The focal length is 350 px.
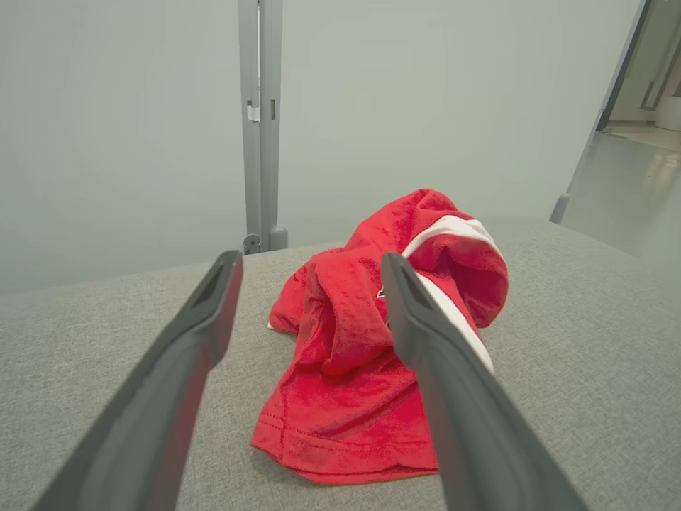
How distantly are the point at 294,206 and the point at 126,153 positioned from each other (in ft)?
1.09

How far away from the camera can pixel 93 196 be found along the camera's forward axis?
20.74 inches

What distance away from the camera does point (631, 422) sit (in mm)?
271

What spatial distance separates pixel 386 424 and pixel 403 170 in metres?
0.68

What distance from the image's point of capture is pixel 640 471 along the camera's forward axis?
23.9 cm

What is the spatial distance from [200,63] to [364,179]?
40.6 centimetres

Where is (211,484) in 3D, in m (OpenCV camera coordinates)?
(-0.071, 0.126, 0.185)

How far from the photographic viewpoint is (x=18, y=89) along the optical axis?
41.5cm

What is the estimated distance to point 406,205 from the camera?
0.29 metres

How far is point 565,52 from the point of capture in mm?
882

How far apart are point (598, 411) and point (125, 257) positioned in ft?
2.24

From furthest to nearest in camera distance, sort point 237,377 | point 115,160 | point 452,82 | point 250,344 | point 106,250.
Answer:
point 452,82 > point 106,250 > point 115,160 > point 250,344 > point 237,377

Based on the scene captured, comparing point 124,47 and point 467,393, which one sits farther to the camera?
point 124,47

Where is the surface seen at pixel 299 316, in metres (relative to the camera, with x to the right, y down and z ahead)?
(-0.033, 0.048, 0.271)

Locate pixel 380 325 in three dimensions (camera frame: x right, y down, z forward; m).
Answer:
(0.024, 0.043, 0.218)

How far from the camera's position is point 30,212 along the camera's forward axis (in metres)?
0.49

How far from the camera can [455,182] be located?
0.92 meters

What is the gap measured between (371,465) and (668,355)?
0.32 meters

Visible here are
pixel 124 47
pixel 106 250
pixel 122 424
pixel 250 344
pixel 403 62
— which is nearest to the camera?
pixel 122 424

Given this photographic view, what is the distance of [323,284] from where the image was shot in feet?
0.70

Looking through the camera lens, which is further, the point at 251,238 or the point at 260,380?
the point at 251,238

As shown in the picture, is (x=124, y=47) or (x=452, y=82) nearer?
(x=124, y=47)

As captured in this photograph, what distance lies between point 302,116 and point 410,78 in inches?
9.70
